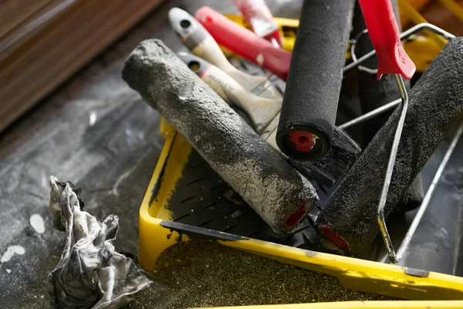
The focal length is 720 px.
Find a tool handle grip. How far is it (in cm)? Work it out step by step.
Pixel: (234, 92)
Endpoints: (179, 53), (272, 119)
Size in pixels = sqrt((272 - 179)^2 + (119 - 53)^2) = 114 px
True size ≈ 11.3 cm
Distance = focal length * true size / size in pixels = 720 * 11.3 / 114 = 71.4 cm
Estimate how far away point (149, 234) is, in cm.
66.0
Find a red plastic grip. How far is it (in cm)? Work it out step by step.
Pixel: (245, 42)
Endpoints: (196, 11), (288, 69)
Size in pixels = sqrt((288 - 196)^2 + (69 - 11)^2) = 109 px
True size ≈ 11.7 cm
Distance = focal length * true size / size in pixels = 720 * 11.7 / 109 = 77.3 cm
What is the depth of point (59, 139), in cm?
80.8
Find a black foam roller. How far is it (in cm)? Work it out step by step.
Pixel: (220, 135)
Endpoints: (135, 50), (303, 217)
Size in pixels = sqrt((303 - 135)^2 + (217 - 50)^2) = 237 px
True size ≈ 21.7 cm
Distance = focal length * true size / size in pixels = 720 * 21.7 / 237 = 65.9 cm
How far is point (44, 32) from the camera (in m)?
0.757
